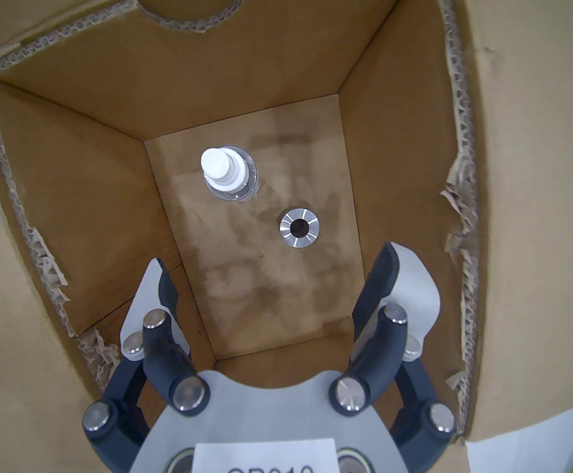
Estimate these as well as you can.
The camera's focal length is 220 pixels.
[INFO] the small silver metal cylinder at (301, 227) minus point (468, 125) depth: 12.2 cm.
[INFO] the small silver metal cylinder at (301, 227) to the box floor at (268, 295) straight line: 10.9 cm.
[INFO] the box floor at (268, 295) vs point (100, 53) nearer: Point (100, 53).
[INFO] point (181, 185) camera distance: 24.9 cm.
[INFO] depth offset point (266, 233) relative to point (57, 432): 14.5 cm.
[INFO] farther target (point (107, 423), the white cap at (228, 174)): The white cap at (228, 174).
